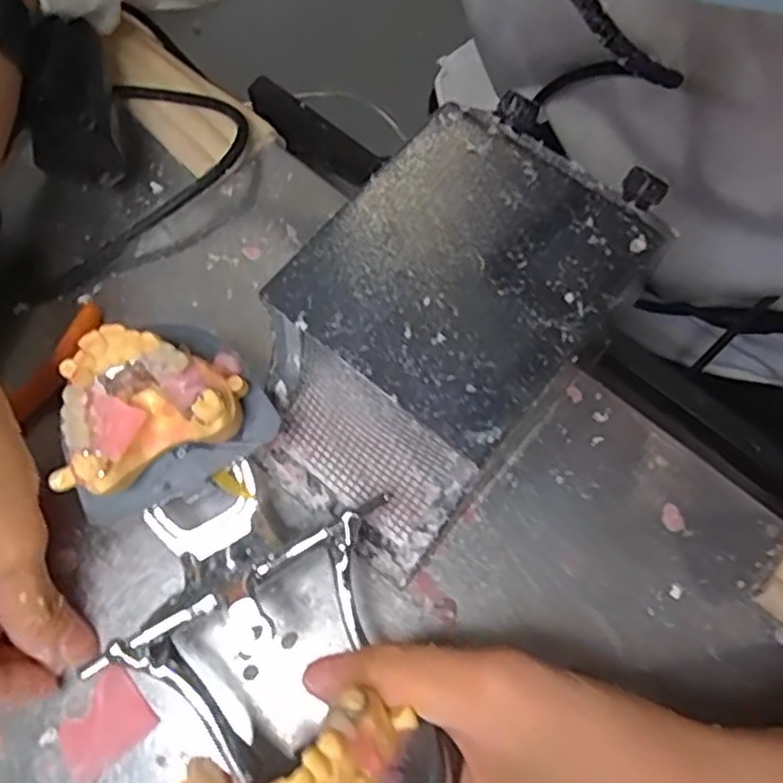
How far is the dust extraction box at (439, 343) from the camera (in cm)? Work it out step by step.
Endpoints: (645, 214), (369, 562)
Physical span ≈ 15.5 cm
Apparent span = sqrt((645 - 369)^2 + (562 - 214)^2) = 444 px
Focal length ≈ 700 px
Depth = focal length * physical span / apparent span = 700 * 15.5 / 444 = 24.4 cm
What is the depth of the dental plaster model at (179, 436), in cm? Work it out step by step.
Endpoints: (61, 425), (281, 425)
Physical span ≈ 7.3 cm
Apparent span = 281 - 61 = 220 px
Depth = focal length * physical span / apparent span = 700 * 7.3 / 220 = 23.2 cm
